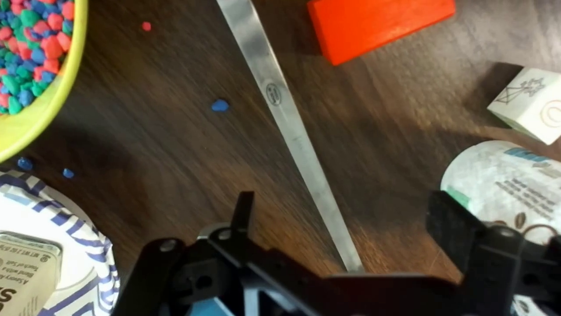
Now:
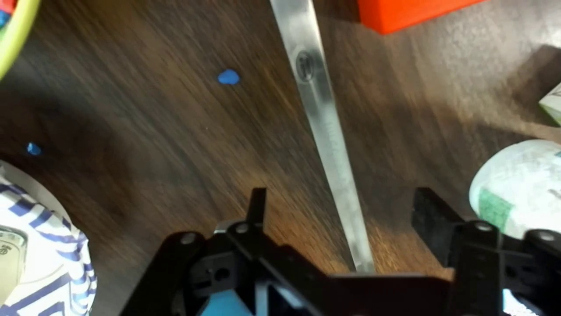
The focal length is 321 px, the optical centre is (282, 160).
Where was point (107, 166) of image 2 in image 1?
[126, 185]
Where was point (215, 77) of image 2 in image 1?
[209, 106]
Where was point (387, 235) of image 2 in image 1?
[371, 233]
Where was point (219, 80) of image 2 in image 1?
[212, 108]
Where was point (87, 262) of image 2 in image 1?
[112, 264]
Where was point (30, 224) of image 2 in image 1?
[67, 231]
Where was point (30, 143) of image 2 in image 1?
[65, 168]
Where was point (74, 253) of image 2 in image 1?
[101, 255]
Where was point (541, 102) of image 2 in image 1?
[488, 107]
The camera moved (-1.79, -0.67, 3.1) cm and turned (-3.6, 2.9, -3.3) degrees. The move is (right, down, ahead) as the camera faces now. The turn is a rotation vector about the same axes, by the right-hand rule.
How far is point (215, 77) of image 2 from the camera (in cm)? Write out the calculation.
Same point in image 1: (209, 106)
Lens distortion: small
Corrected for the turn = (209, 106) rotated by (3.6, -2.9, 3.3) degrees = (195, 79)
Shift in x = 195 - 215 = -20 px
Pixels from centre = 195 - 282 = -87 px
Depth = (focal length · move right - pixels from centre · move ahead) / shift = (321 · (-1.79) - (-87) · 3.1) / (-20) = (-574.59 - (-269.7)) / (-20) = -304.89 / (-20) = 15.2 cm
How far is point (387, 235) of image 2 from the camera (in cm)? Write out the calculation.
Same point in image 1: (371, 233)
Lens distortion: small
Corrected for the turn = (371, 233) rotated by (3.6, -2.9, 3.3) degrees = (349, 216)
Shift in x = 349 - 387 = -38 px
Pixels from centre = 349 - 282 = 67 px
Depth = (focal length · move right - pixels from centre · move ahead) / shift = (321 · (-1.79) - 67 · 3.1) / (-38) = (-574.59 - 207.7) / (-38) = -782.29 / (-38) = 20.6 cm
